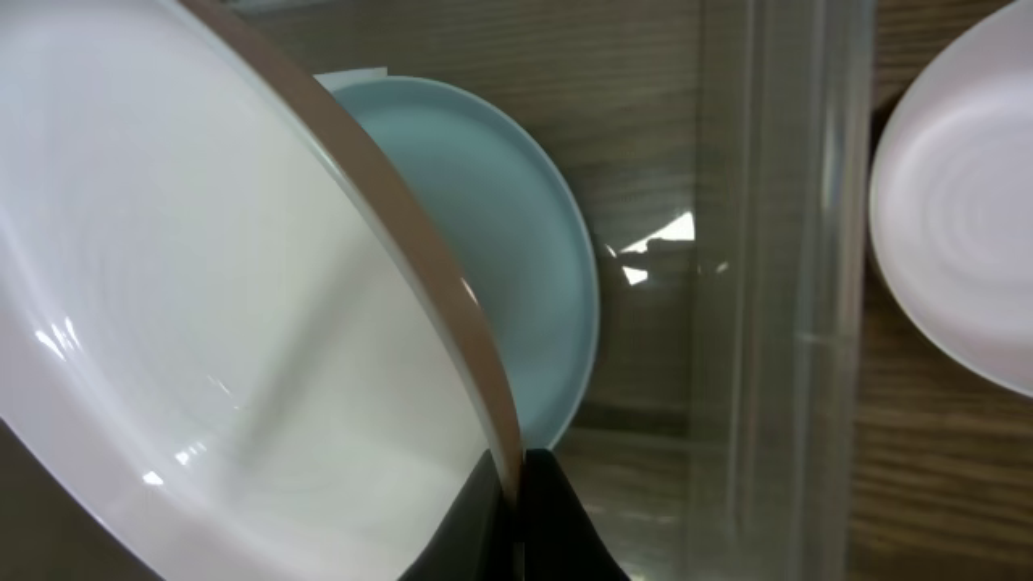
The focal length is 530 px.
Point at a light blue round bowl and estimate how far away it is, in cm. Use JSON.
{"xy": [478, 171], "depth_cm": 21.1}
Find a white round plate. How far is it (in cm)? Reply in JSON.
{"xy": [953, 175], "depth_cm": 18.9}
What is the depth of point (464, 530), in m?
0.064
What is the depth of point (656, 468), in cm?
22.5
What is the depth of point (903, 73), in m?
0.193
